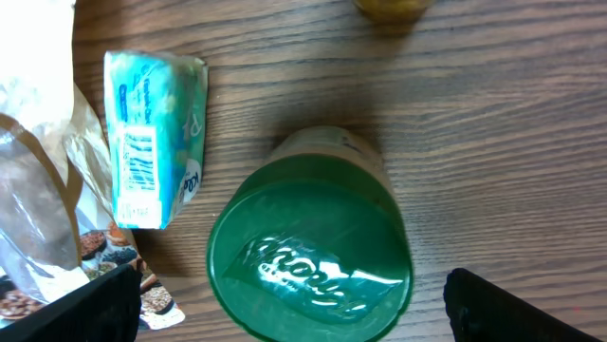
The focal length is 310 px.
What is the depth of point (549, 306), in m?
0.178
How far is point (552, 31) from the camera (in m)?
0.137
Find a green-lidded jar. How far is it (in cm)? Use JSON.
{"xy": [310, 267], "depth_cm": 9.3}
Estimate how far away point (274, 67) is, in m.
0.159
